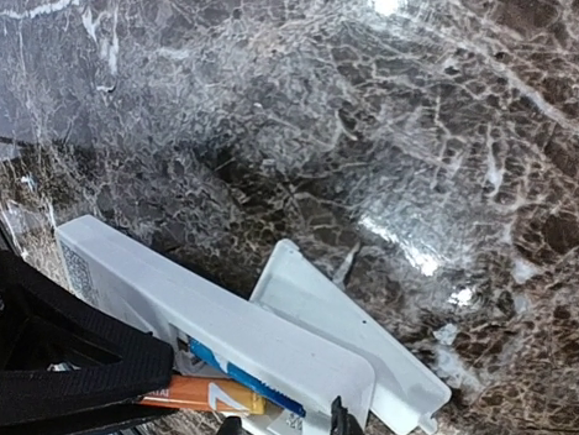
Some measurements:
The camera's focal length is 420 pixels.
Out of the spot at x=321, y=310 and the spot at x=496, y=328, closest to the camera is the spot at x=496, y=328.
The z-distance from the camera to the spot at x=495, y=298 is 3 inches.
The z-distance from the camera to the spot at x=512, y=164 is 3 inches.
